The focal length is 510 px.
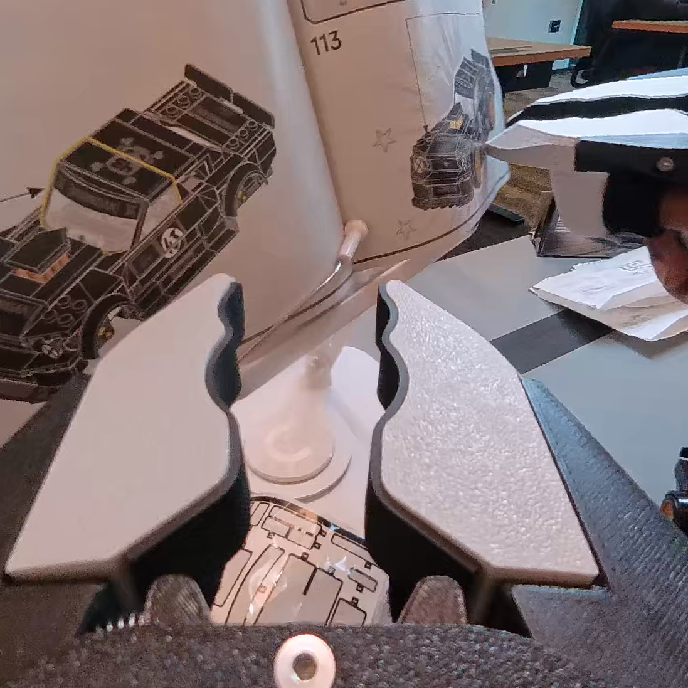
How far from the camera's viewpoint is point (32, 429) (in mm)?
77

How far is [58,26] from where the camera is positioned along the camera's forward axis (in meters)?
0.118

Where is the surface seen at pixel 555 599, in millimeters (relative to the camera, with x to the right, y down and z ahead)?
(25, 30, 63)

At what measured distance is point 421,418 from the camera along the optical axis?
8.5 cm

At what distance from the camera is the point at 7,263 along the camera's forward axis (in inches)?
4.71

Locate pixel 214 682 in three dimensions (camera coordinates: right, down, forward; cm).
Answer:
(-1.2, 3.2, 4.9)

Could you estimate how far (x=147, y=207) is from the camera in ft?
0.472

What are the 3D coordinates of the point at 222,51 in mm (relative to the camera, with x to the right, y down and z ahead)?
(-38, -93, 152)

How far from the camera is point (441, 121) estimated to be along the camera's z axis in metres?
0.203

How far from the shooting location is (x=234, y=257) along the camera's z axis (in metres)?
0.166

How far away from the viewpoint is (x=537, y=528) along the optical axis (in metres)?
0.070

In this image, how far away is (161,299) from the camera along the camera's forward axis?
15.2 cm
